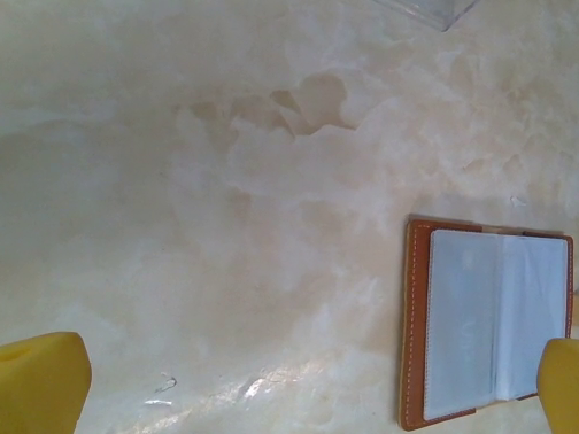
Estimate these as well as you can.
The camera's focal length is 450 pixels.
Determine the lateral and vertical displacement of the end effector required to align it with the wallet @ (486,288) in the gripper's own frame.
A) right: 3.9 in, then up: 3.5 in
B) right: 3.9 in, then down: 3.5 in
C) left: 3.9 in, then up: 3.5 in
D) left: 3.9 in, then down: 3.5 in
B

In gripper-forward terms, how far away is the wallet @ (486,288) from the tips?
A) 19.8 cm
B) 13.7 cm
B

